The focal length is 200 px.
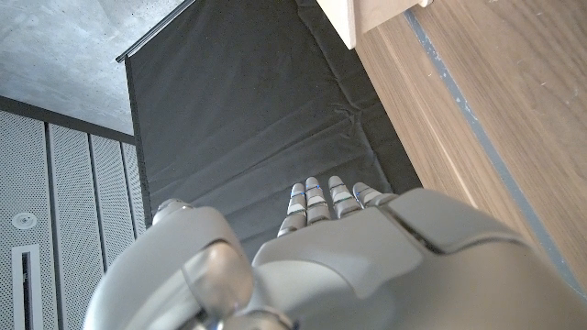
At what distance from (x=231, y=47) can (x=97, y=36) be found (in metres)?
0.68

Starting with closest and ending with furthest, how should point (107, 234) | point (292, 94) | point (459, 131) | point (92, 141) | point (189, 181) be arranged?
point (459, 131), point (292, 94), point (189, 181), point (107, 234), point (92, 141)

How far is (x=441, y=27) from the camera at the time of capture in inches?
10.21

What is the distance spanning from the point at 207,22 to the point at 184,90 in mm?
263

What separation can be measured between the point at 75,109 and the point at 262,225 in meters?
1.40

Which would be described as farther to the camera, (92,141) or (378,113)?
(92,141)

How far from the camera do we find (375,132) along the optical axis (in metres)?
0.54

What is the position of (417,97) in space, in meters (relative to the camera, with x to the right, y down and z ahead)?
(0.235, -0.123, 0.373)

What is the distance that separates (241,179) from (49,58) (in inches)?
42.99

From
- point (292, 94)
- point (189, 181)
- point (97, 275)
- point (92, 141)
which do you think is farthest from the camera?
point (92, 141)

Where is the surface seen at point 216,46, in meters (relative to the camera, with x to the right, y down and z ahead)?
(-0.269, -0.425, 0.760)

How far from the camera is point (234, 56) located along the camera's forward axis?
0.73 metres

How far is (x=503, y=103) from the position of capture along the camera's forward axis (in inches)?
8.58

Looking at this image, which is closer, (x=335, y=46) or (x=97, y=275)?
(x=335, y=46)

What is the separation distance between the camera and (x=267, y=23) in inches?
27.82

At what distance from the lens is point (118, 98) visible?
1220 mm

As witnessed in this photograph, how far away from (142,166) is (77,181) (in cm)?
74.6

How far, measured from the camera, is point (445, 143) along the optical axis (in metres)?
0.35

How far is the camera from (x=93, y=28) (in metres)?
0.88

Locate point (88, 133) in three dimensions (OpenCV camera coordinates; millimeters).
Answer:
(-1267, -216, 1289)

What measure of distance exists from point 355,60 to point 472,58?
39.9 centimetres

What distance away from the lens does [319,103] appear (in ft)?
1.97

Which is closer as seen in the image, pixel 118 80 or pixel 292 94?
pixel 292 94
